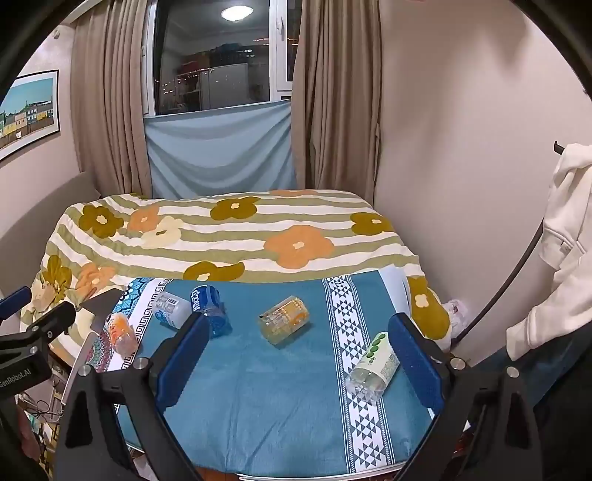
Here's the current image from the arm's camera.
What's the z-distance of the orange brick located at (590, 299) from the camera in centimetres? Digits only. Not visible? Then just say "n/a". n/a
Next, the distance between the green-label cup located at (374, 366) and the surface at (247, 419). Give it in centimetres. Digits only. Not visible? Then just say "n/a". 20.4
At which pixel can you see an orange-print cup, and how far away, in centimetres? Not visible? Then just say "n/a". (122, 331), 31.3 centimetres
Give the pixel coordinates of a dark blue cup. Not visible? Then just say "n/a". (209, 309)
